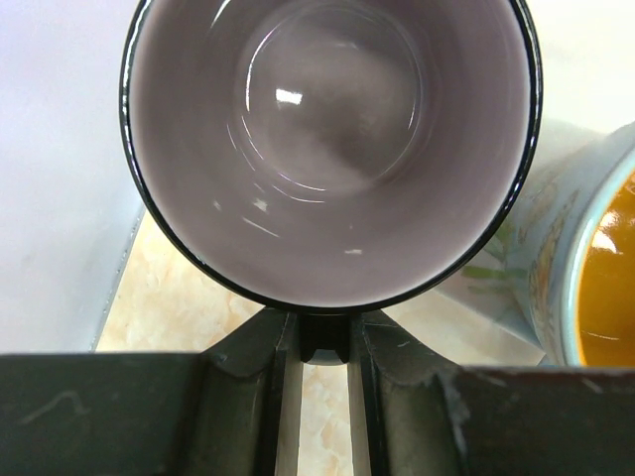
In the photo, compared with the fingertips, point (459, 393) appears lower.
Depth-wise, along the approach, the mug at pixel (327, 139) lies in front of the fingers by 0.029 m.
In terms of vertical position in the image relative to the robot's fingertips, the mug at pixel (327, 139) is further up.
